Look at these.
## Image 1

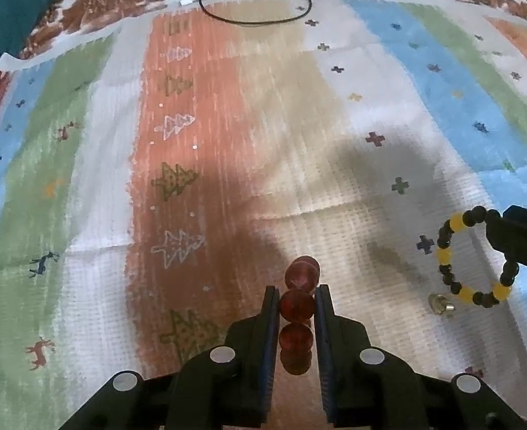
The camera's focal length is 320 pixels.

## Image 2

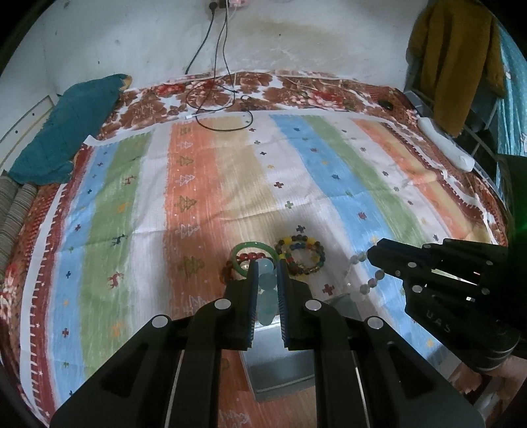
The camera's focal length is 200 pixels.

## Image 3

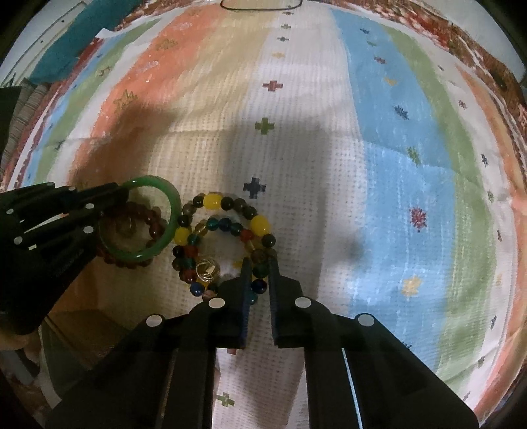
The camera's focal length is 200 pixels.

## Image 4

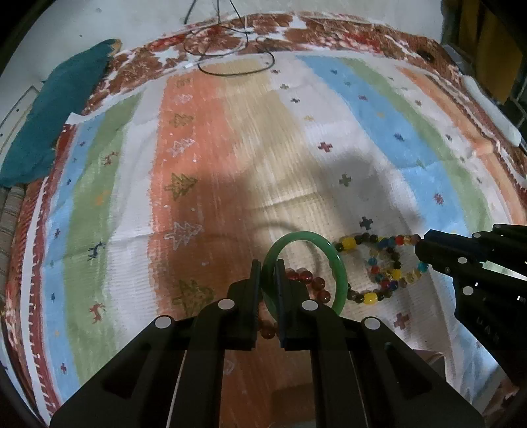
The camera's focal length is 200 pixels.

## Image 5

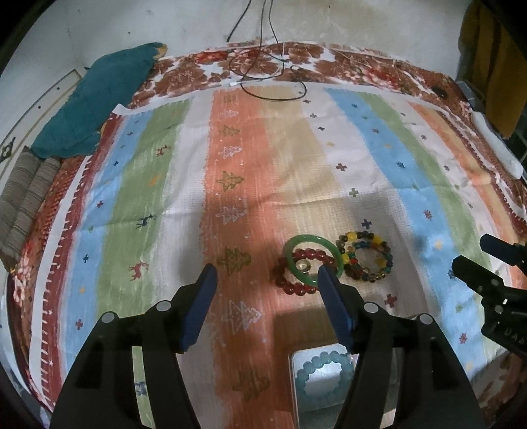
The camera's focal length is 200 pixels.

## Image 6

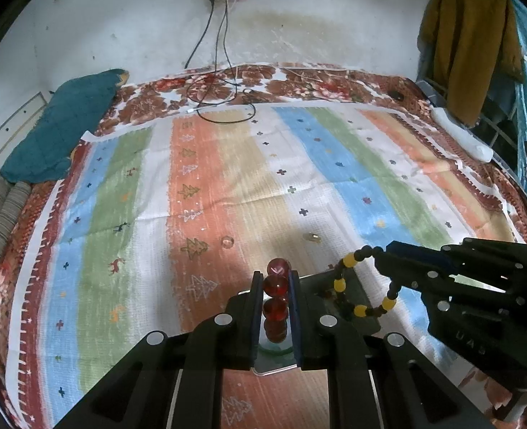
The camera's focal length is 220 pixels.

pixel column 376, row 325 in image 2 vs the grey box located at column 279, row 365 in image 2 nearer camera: pixel column 376, row 325 in image 2
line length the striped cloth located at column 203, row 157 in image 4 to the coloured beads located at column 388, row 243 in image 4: 235 mm
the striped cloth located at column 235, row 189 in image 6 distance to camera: 410 mm
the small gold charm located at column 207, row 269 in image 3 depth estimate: 135 mm
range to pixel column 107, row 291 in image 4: 166 mm
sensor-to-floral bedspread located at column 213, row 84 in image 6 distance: 752 mm
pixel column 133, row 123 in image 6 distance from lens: 600 mm
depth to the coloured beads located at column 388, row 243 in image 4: 175 mm
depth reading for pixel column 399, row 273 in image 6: 119 mm
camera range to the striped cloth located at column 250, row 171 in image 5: 317 mm
